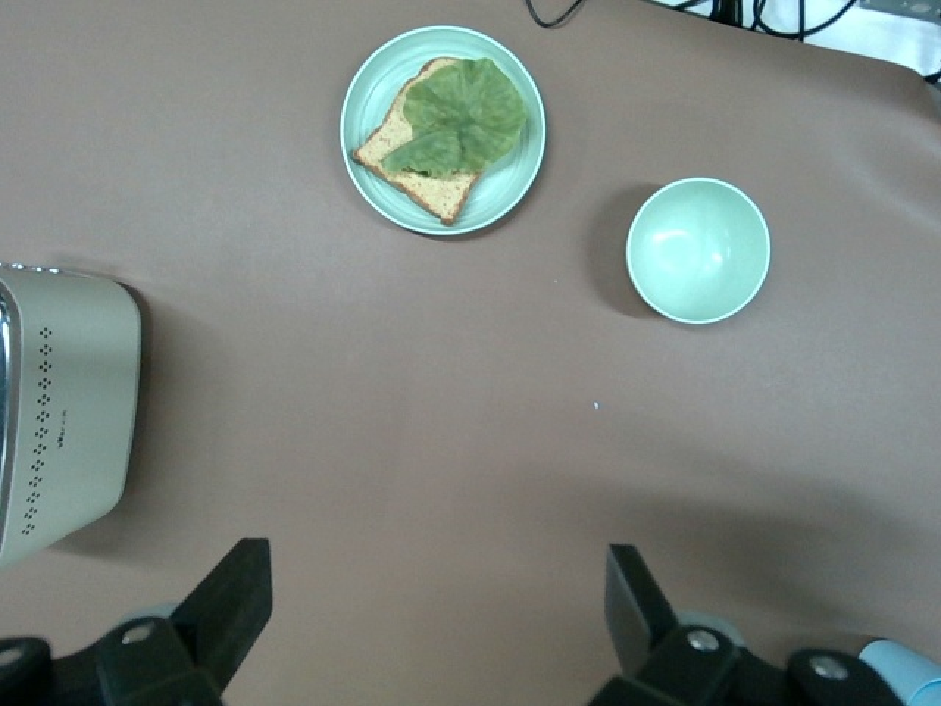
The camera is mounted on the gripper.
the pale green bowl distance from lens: 570 mm
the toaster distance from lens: 470 mm
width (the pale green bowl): 135 mm
